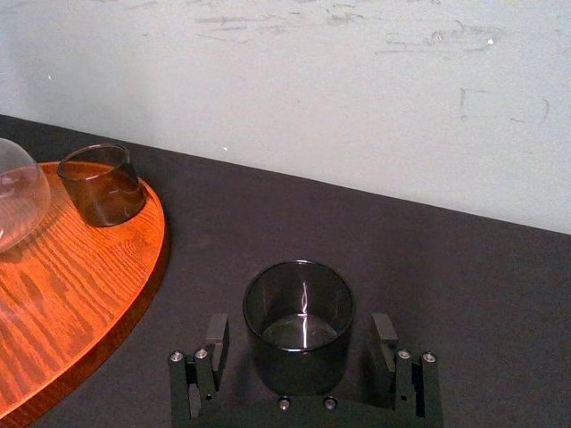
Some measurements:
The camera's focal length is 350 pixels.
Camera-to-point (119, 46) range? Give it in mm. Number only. 422
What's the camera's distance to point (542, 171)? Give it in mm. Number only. 311
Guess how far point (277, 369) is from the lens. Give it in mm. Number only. 199
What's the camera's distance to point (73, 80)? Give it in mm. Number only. 492
